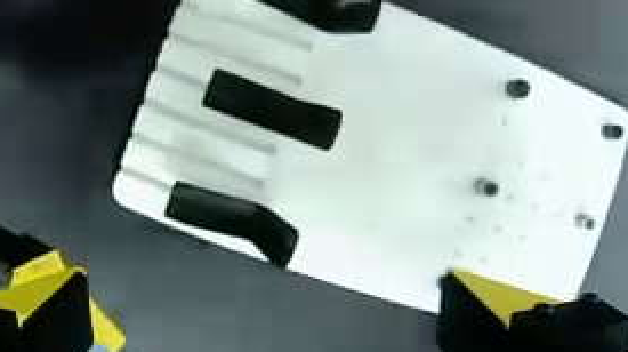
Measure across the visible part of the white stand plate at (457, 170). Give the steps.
True size ≈ 15.9 cm
Edge pixels: (329, 281), (425, 19)
Size in the image = √((425 - 329)² + (281 - 19)²) = 279 px
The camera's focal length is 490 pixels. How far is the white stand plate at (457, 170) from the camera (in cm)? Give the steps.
Depth = focal length × true size / size in the image = 490 × 15.9 / 279 = 27.9 cm
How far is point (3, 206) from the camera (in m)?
0.268
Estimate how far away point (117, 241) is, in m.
0.268
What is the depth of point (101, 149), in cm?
27.0
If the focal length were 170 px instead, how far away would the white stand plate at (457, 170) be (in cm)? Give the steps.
Depth = focal length × true size / size in the image = 170 × 15.9 / 279 = 9.7 cm
